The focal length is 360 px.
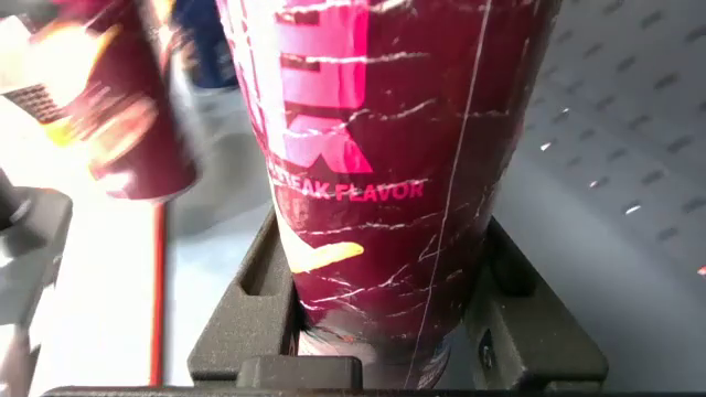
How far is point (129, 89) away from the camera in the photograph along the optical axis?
0.593ft

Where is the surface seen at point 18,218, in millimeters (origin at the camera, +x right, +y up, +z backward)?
(-377, -24, -404)

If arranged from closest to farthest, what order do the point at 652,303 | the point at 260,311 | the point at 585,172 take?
1. the point at 260,311
2. the point at 652,303
3. the point at 585,172

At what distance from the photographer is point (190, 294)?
0.714 ft

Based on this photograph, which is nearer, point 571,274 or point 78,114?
point 78,114

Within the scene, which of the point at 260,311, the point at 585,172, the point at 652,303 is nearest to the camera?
the point at 260,311

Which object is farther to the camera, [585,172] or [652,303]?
[585,172]

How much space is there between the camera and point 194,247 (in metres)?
0.244

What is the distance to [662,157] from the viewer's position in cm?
21.3

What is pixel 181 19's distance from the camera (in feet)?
1.109

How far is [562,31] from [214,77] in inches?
12.87

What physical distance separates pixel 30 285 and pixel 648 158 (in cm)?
54.6

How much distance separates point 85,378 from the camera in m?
0.188

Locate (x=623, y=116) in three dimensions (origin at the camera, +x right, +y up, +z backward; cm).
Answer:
(17.6, 5.3, -23.2)

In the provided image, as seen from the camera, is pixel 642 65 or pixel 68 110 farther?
pixel 642 65

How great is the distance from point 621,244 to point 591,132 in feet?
0.261

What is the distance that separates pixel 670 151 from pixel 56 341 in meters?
0.370

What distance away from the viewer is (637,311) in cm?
20.5

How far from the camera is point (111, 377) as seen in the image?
185 millimetres

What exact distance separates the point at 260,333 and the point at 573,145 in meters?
0.282

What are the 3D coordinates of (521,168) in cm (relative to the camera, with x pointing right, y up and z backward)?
(14.4, 2.5, -30.6)

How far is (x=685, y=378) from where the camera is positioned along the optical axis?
179 mm

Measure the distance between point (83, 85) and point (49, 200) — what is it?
1.204 feet
